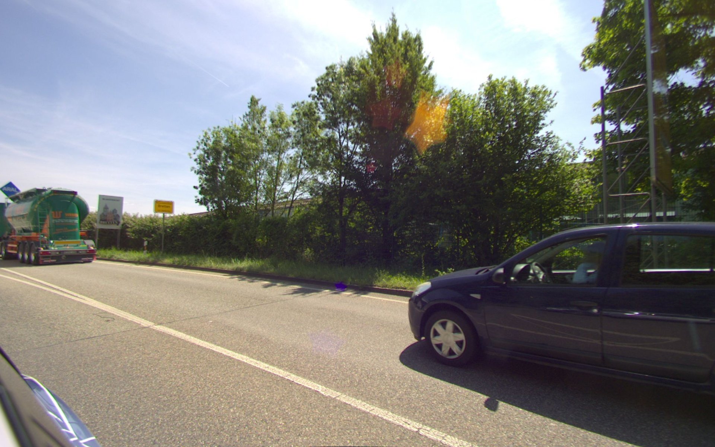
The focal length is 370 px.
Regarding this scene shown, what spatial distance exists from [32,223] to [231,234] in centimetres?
952

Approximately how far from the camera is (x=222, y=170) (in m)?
22.8

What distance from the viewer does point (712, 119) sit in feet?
30.5

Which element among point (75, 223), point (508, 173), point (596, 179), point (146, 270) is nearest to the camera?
point (596, 179)

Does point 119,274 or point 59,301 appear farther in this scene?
point 119,274

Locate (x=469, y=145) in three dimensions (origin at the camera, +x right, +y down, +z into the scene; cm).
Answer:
(379, -242, 1199)

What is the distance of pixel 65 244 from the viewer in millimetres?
17627

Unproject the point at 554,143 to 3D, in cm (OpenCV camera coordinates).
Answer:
(563, -212, 1032)

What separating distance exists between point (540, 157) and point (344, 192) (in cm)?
724

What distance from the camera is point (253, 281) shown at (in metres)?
11.4

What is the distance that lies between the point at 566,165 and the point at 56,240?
21598 millimetres

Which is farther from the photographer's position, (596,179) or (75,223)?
(75,223)

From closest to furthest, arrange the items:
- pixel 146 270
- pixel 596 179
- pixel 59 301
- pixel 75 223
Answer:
pixel 59 301
pixel 596 179
pixel 146 270
pixel 75 223

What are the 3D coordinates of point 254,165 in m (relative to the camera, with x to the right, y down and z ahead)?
(-5.39, -3.07, 20.58)

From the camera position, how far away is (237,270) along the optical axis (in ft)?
43.1

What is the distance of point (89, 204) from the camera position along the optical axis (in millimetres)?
18893

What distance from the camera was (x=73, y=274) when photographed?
1505 cm

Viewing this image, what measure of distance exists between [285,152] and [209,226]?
21.2 feet

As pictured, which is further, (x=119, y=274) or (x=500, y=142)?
(x=119, y=274)

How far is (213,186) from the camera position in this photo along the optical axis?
21.2m

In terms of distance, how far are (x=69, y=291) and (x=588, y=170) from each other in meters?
14.6

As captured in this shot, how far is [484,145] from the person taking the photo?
10.5m

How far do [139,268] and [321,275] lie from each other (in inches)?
454
